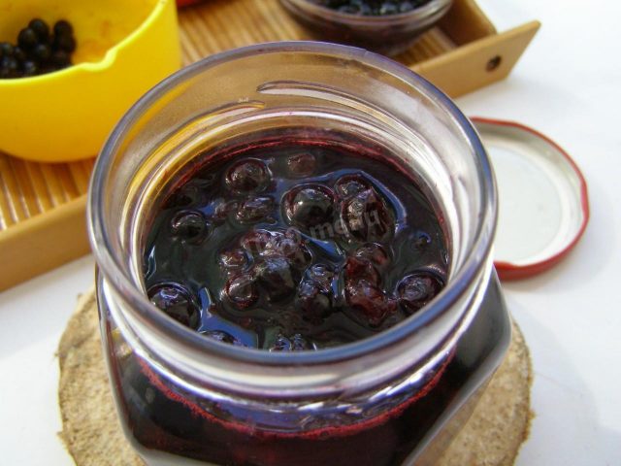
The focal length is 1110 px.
camera to the jar lid distance pls
Measure in cm. Digits only.
Answer: 31.2
How far does the glass jar rim near (259,355) lie from the point of view of this shot (cm)? Digits only.
Answer: 18.1
At what distance from the camera does the spot at pixel (43,304) appear (cm)? Digits only.
Answer: 30.1
how far the jar lid near (532,199) from the glass jar rim near (259,355)
Measure in cm. Digits only.
Answer: 15.2
